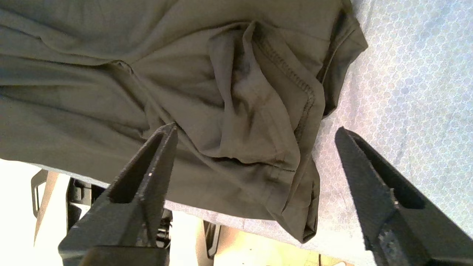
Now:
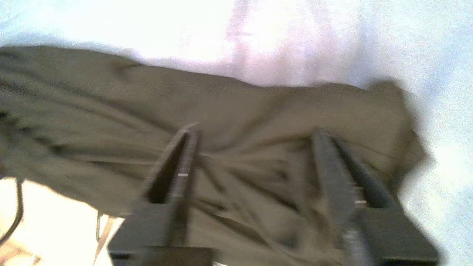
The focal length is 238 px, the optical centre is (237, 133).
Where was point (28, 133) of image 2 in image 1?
out of view
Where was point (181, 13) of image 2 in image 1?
out of view
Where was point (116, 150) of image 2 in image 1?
[6, 71]
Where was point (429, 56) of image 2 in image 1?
out of view
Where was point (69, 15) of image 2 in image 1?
out of view
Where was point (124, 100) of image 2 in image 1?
[6, 1]
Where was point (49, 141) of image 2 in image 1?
out of view
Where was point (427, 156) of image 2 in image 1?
[368, 47]
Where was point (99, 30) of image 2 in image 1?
out of view
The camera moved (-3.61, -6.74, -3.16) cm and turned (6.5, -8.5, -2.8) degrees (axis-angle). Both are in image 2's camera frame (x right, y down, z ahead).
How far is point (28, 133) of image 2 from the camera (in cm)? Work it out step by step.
Match in image 1: out of view, so can't triangulate
Depth ≈ 34.2 cm
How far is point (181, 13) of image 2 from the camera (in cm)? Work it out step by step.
Match in image 1: out of view, so can't triangulate
Depth ≈ 27.2 cm
